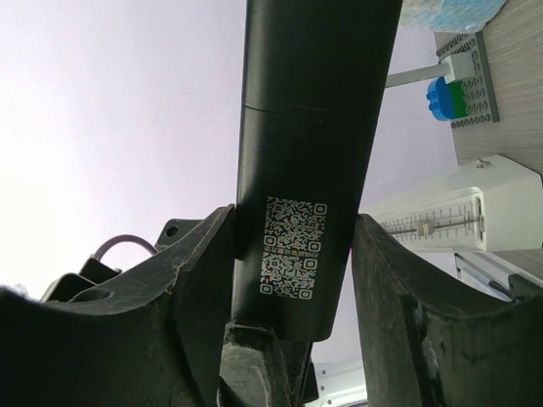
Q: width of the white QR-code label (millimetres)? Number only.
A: 18
